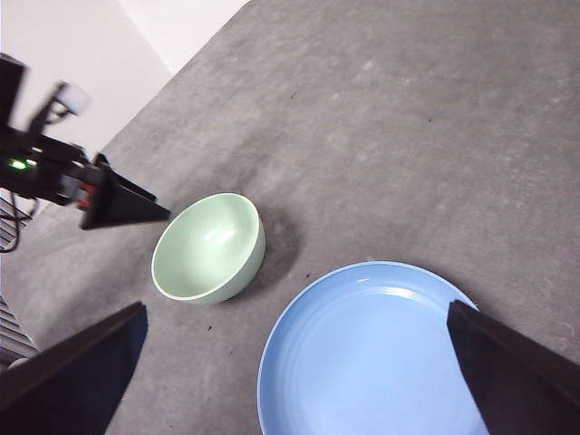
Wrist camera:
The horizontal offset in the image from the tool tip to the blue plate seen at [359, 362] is 0.05 m to the right.
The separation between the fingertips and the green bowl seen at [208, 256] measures 0.41 m.
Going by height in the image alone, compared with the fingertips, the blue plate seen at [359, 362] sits lower.
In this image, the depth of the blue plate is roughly 0.36 m.
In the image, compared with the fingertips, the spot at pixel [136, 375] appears lower.
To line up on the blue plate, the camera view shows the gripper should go down.
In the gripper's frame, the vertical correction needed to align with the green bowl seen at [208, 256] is 0.16 m down.
